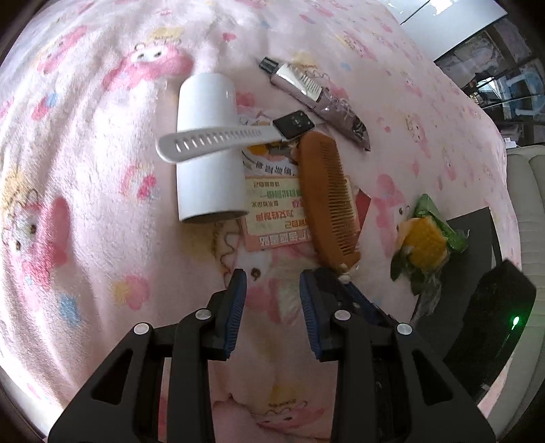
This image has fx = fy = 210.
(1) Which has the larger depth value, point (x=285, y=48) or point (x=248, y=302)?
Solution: Point (x=285, y=48)
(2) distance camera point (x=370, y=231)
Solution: 18.1 cm
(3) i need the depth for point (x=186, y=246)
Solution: 11.5 cm
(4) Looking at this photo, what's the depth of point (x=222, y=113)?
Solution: 11.1 cm
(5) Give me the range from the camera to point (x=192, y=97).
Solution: 10.6 cm
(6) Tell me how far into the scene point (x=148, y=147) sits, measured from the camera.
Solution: 10.6 cm
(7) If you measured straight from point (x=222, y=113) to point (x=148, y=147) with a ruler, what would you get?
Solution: 5.0 cm
